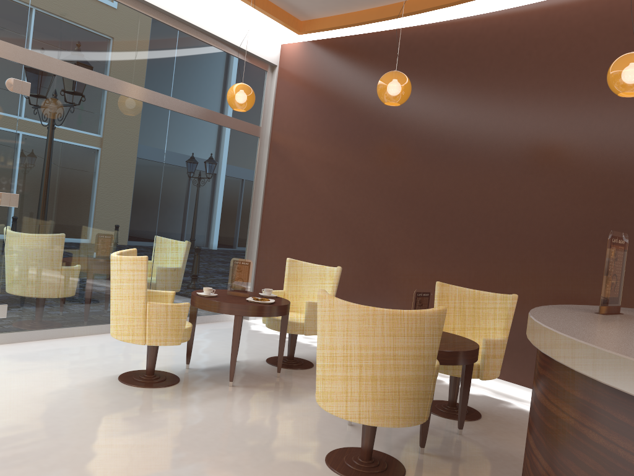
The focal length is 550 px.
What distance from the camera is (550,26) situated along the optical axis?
5.25 meters

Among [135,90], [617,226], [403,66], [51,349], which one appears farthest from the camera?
[403,66]

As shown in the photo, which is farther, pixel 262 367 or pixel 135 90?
pixel 135 90

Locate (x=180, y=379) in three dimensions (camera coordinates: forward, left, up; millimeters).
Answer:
(4509, 1121, -1162)

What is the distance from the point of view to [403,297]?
6192 millimetres

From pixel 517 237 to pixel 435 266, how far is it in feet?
3.15

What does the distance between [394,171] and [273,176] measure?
72.1 inches

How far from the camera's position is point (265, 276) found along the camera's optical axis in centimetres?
744

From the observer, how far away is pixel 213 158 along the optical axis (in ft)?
22.4

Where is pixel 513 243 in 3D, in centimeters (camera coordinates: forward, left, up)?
(537, -192, -6)

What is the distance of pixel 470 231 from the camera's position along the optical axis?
18.7 ft

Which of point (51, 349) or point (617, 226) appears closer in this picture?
point (617, 226)

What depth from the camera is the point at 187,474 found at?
2.88 metres

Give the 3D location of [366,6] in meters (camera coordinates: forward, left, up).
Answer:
(6.42, -0.58, 2.70)

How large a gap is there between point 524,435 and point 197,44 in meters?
5.29

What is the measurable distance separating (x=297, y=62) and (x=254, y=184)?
1.72 metres

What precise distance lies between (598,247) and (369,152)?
111 inches

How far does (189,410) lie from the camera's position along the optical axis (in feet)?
12.5

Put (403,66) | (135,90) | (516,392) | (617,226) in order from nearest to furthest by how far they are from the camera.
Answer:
1. (617,226)
2. (516,392)
3. (135,90)
4. (403,66)

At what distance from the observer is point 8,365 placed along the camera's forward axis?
4.37m

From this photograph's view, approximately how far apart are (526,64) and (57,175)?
466 cm

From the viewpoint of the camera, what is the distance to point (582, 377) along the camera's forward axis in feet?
5.90

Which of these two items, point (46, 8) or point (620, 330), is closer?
point (620, 330)
